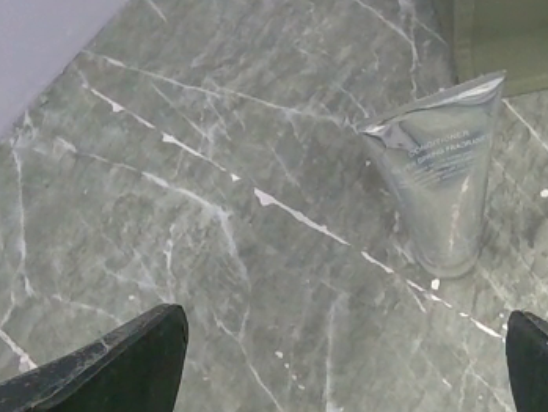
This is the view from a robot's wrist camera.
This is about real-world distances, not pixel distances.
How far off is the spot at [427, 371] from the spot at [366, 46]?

Best guess: 12.0 inches.

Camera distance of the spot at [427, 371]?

Somewhere near 16.7 inches.

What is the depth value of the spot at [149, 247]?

21.3 inches, roughly.

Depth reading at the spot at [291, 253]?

19.6 inches from the camera.

